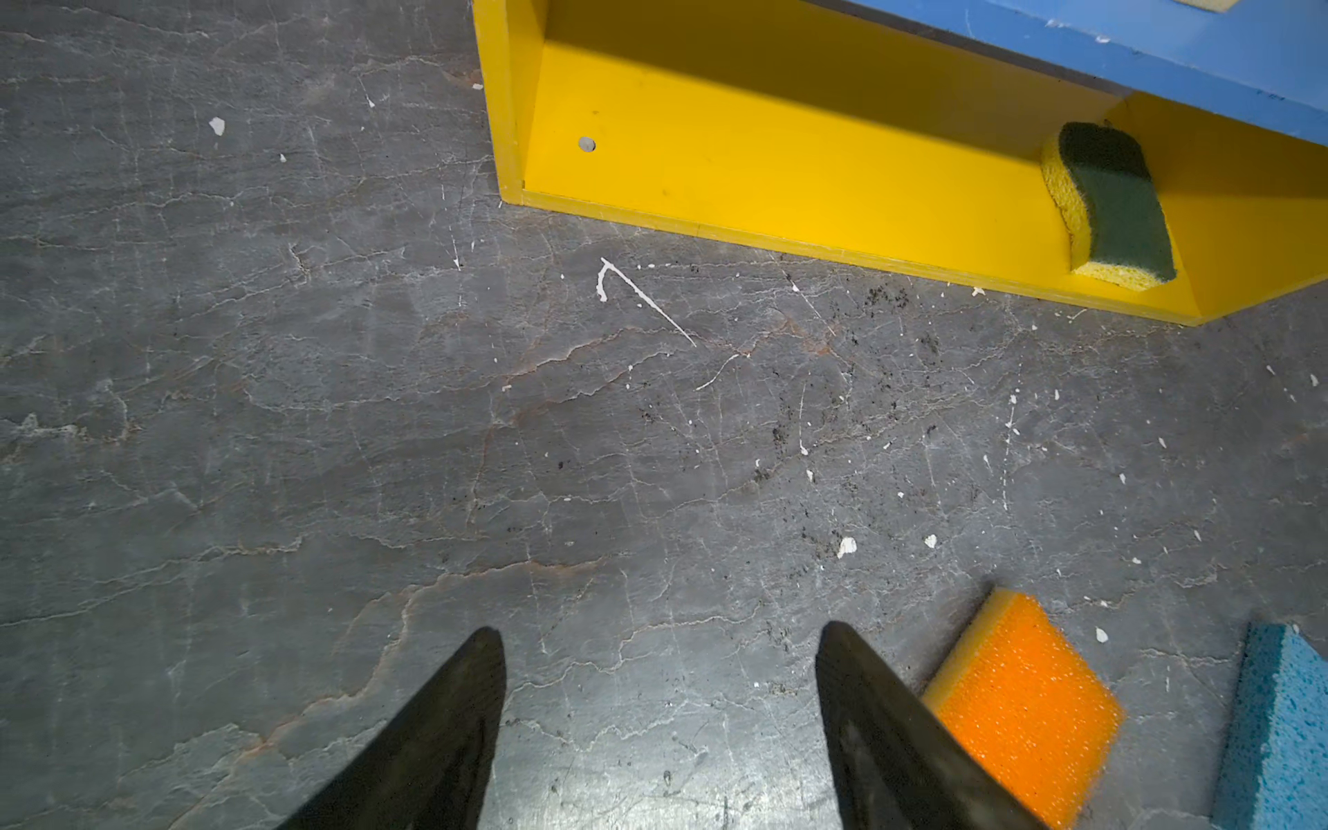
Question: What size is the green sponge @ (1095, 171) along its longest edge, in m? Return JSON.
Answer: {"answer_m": 0.120}

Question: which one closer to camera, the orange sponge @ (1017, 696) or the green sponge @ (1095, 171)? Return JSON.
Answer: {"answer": "orange sponge"}

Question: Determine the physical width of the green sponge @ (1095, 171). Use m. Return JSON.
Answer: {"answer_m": 0.065}

